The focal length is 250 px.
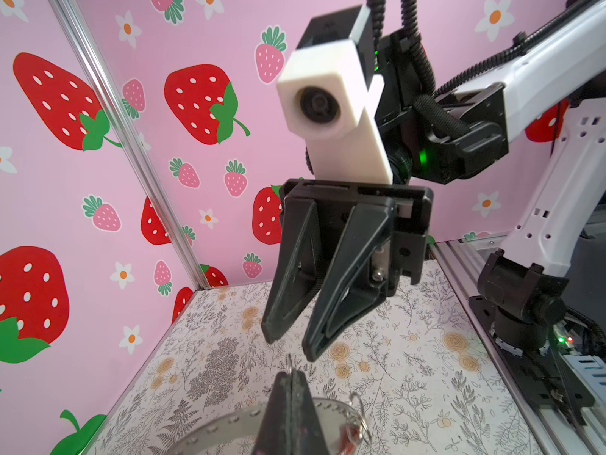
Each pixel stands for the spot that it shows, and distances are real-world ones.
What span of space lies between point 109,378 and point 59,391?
9.7 cm

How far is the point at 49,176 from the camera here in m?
0.495

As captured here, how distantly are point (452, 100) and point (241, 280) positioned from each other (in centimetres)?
76.0

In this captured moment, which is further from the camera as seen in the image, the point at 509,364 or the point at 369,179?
the point at 509,364

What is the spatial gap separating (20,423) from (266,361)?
0.415 m

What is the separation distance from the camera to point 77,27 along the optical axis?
572 millimetres

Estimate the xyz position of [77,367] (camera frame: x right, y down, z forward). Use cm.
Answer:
(-45.4, 26.3, 47.6)

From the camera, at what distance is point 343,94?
112mm

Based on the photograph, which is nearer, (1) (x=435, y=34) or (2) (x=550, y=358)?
(2) (x=550, y=358)

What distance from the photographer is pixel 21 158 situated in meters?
0.455

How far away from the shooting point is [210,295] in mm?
774

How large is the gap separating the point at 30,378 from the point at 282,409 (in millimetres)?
610

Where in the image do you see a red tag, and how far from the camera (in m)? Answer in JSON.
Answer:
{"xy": [345, 435], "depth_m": 0.147}

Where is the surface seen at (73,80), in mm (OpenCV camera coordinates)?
(-528, -315, 573)

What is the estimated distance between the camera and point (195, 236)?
0.805 metres

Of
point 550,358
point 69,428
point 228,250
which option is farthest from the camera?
point 228,250

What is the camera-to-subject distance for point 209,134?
66.1cm

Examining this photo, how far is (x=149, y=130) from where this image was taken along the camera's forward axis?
0.677 m
